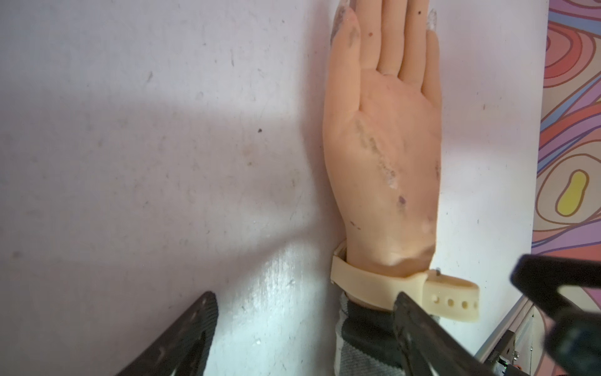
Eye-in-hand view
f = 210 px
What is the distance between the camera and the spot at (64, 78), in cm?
6.5cm.
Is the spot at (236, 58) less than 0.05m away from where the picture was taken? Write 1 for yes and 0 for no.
0
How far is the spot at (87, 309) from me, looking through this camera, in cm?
7.3cm.
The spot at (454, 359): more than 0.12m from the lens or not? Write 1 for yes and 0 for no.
0
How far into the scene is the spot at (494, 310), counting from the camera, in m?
0.336m.
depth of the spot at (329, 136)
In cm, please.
10.2cm.
